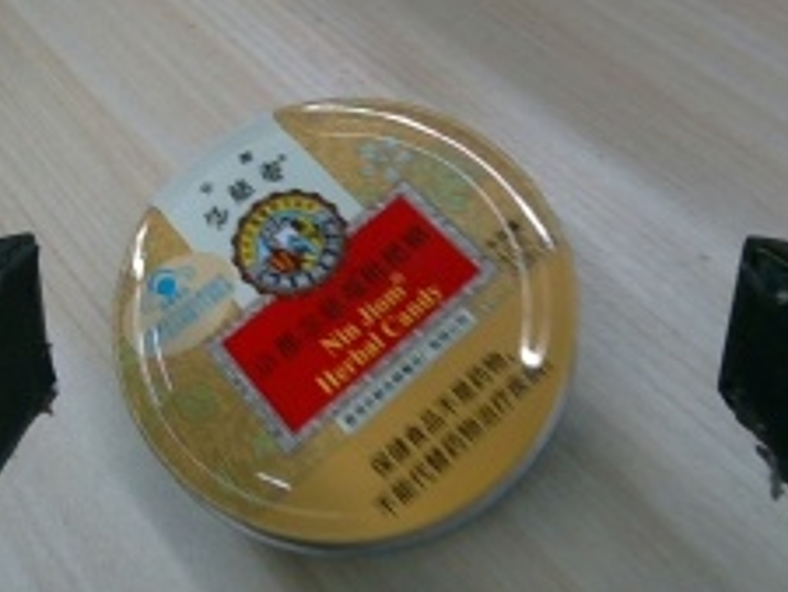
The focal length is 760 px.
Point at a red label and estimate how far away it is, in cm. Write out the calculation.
Location: (306, 348)
Endpoints: (256, 389), (443, 236)
Size in pixels = sqrt((443 - 256)^2 + (389 - 236)^2) = 242 px
True size: about 3.6 cm
Depth = focal length * true size / size in pixels = 760 * 3.6 / 242 = 11.3 cm
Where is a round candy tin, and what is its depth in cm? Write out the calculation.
Location: (348, 313)
Endpoints: (120, 325), (576, 325)
Size in pixels = 576 - 120 = 456 px
True size: about 6.8 cm
Depth = focal length * true size / size in pixels = 760 * 6.8 / 456 = 11.3 cm
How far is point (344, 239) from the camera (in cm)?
11.8
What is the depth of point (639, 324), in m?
0.128
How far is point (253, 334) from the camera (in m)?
0.114
